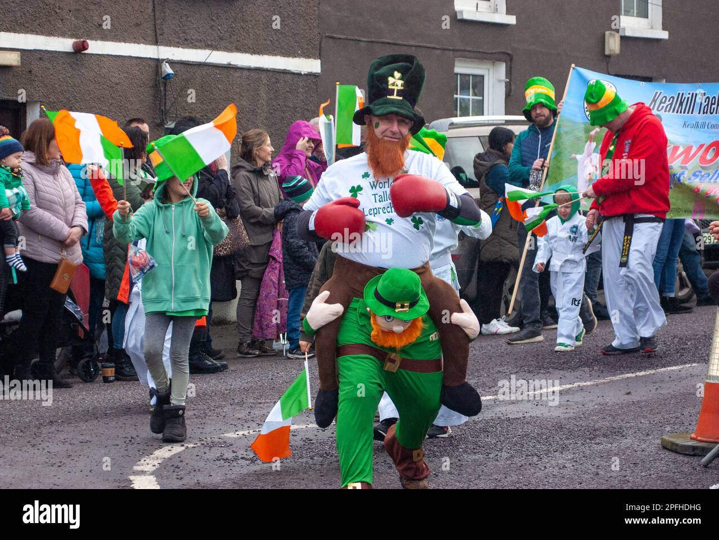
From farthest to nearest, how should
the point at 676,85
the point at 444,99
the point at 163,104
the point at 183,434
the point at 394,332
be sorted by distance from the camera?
the point at 444,99 > the point at 163,104 > the point at 676,85 > the point at 183,434 > the point at 394,332

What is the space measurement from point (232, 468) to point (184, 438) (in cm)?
77

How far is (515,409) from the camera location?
23.6 ft

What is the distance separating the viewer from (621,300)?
8.88m

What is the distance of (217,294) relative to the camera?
9901mm

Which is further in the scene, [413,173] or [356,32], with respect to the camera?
[356,32]

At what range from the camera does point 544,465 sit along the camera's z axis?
5705mm

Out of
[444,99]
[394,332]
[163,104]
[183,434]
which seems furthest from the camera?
[444,99]

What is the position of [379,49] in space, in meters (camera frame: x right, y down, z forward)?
(0.28, -3.19, 15.19)

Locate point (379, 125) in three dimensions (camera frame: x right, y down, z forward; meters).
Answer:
(0.10, -0.69, 5.05)

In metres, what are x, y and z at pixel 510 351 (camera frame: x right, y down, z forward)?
(1.40, 0.76, 9.73)

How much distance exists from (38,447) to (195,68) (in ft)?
26.4

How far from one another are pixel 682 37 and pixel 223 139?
1491cm

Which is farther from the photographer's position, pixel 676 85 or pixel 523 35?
pixel 523 35

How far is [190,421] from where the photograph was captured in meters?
7.06

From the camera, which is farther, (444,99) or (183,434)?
(444,99)

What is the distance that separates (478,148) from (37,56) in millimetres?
5207

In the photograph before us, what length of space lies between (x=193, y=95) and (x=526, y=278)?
17.6ft

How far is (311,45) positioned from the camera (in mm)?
14650

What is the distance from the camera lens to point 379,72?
518cm

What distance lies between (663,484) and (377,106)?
93.2 inches

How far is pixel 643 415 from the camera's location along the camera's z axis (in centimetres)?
688

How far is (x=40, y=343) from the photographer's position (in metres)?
8.54
